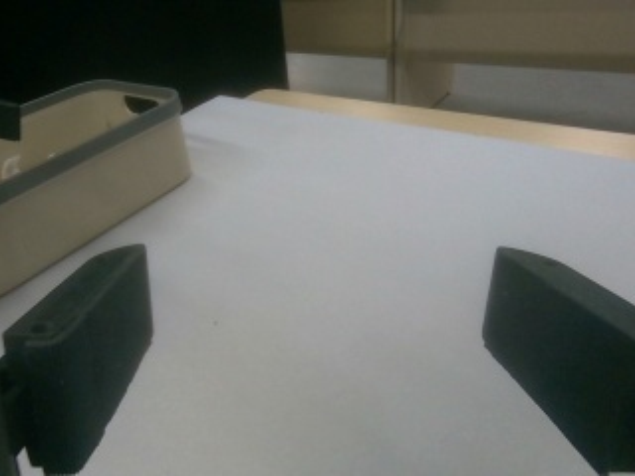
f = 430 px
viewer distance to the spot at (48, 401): 53 mm
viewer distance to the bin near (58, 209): 345 mm
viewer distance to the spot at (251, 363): 263 mm
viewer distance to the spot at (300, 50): 1949 mm
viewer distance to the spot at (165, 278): 334 mm
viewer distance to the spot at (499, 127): 531 mm
